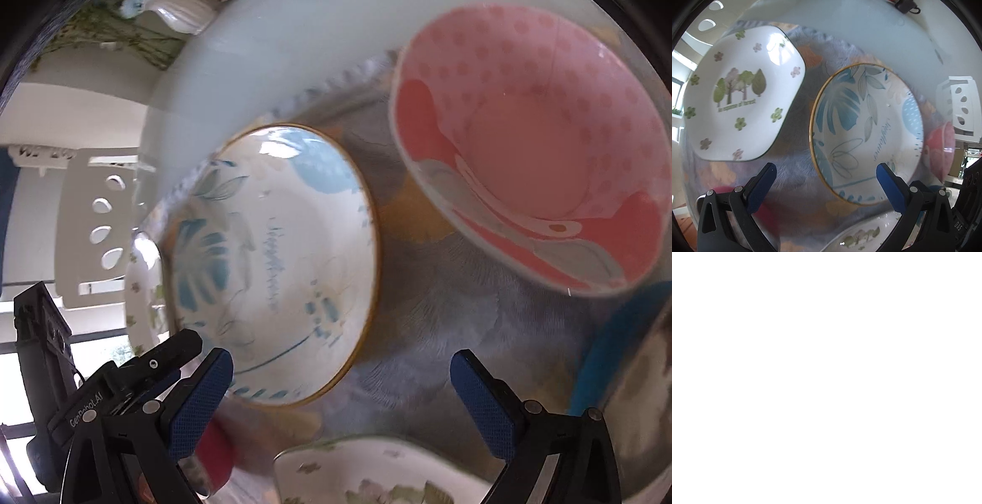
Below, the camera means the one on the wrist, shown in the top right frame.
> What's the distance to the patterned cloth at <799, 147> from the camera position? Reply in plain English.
The range from the camera to the patterned cloth at <799, 147> is 0.142 m.
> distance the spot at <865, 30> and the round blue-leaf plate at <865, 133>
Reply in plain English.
distance from the spot at <865, 30> to the round blue-leaf plate at <865, 133> is roughly 0.214 m
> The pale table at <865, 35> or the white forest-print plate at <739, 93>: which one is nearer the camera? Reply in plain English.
Of the pale table at <865, 35> and the white forest-print plate at <739, 93>, nearest the camera position is the white forest-print plate.
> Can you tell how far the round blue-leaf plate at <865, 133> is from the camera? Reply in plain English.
The scene depth at the round blue-leaf plate at <865, 133> is 0.163 m.
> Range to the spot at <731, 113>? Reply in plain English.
In this image, the depth of the spot at <731, 113> is roughly 0.121 m.
